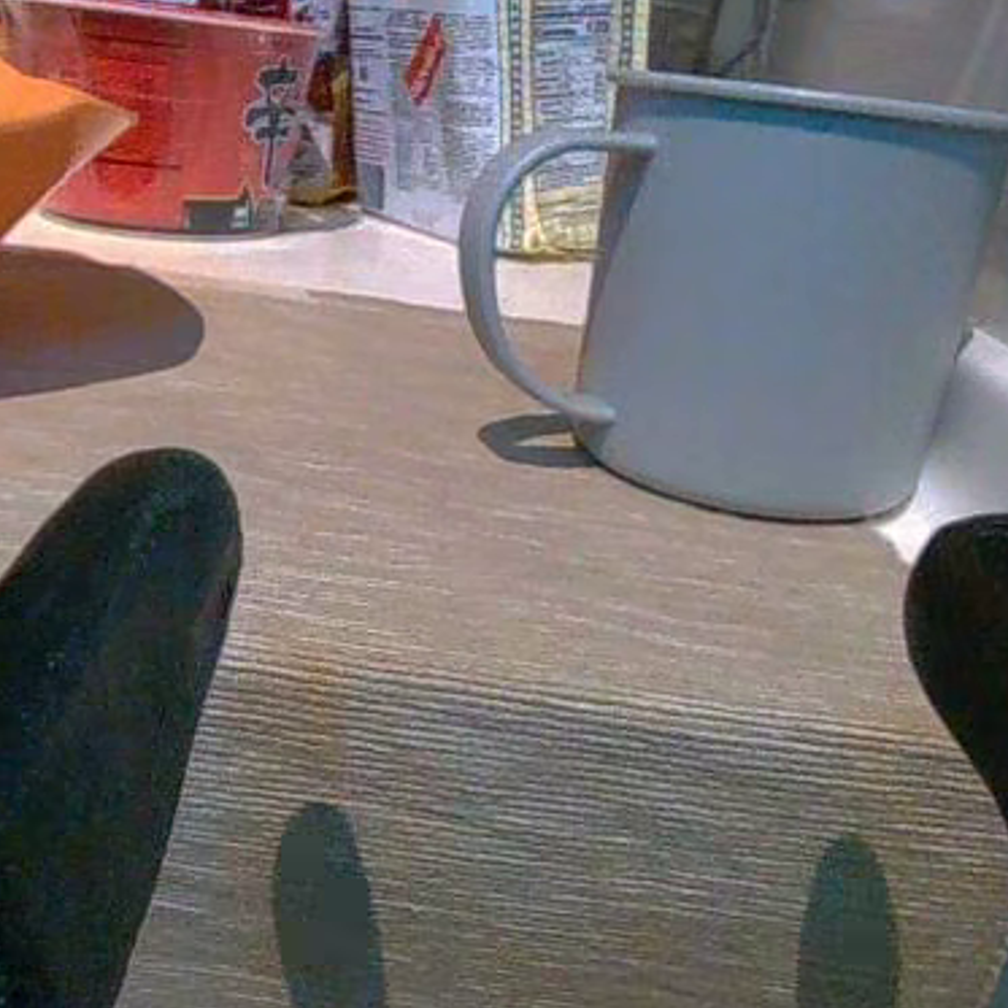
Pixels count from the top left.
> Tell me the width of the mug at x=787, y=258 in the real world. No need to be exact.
4 inches
